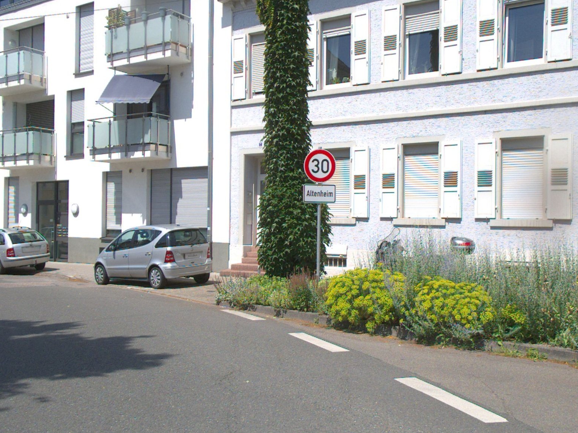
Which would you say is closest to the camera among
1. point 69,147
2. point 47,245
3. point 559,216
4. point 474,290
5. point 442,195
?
point 474,290

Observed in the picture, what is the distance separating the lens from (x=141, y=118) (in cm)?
2327

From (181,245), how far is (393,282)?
815 cm

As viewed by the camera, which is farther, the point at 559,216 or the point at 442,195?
the point at 442,195

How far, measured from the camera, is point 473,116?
592 inches

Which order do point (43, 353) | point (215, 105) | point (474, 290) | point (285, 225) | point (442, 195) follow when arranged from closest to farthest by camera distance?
point (43, 353) → point (474, 290) → point (285, 225) → point (442, 195) → point (215, 105)

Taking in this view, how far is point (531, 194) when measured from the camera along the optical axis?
1443 cm

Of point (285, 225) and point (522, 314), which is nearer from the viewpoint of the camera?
point (522, 314)

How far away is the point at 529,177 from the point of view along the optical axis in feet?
46.8

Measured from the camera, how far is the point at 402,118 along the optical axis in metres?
16.0

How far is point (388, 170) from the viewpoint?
637 inches

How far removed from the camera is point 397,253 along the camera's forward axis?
9.93m

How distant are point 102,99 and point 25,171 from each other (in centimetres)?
747

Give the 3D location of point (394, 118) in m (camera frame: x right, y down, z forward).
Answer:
(2.82, -2.51, 16.12)

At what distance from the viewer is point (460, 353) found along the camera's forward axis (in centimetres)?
764

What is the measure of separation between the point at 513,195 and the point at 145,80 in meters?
12.3

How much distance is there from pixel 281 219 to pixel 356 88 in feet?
21.0

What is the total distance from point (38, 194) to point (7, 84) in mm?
4303

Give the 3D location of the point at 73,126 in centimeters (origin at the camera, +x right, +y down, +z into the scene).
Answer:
(-849, -341, 2384)

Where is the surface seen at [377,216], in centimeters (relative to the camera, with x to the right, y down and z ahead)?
(241, 1, 1640)

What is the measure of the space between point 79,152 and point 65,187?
11.0 feet

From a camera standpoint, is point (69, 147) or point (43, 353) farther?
point (69, 147)

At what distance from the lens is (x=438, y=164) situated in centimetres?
1563
